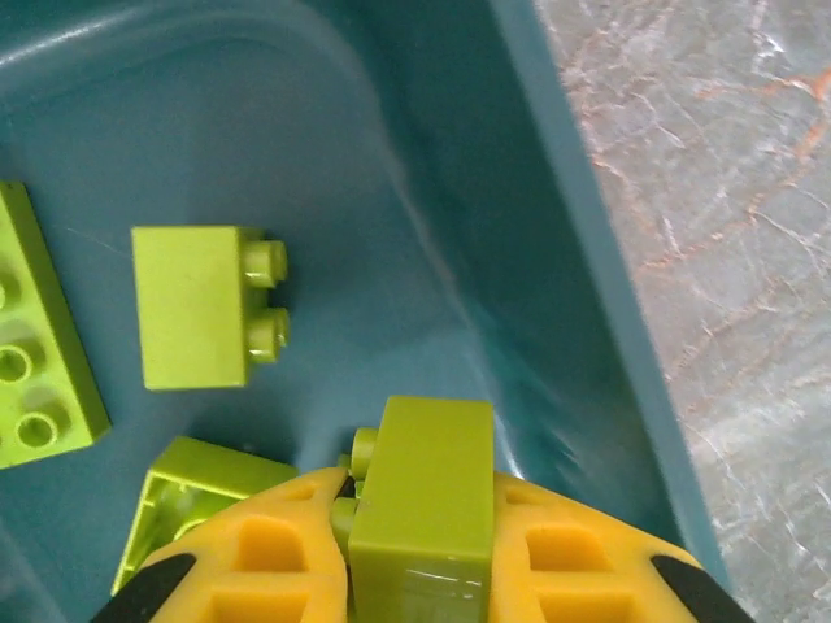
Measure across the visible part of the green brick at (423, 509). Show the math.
Actual size ~ 1.9 cm
Opposite edges: (356, 509), (494, 509)
Apparent size = 494 - 356 = 138 px
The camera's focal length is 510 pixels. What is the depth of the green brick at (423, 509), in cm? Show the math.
Distance = focal length * actual size / apparent size = 510 * 1.9 / 138 = 7.0 cm
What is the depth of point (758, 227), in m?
0.147
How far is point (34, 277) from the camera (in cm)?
11.4
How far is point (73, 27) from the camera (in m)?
0.110
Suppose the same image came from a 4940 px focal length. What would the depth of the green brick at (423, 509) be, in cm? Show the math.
Distance = focal length * actual size / apparent size = 4940 * 1.9 / 138 = 68.0 cm
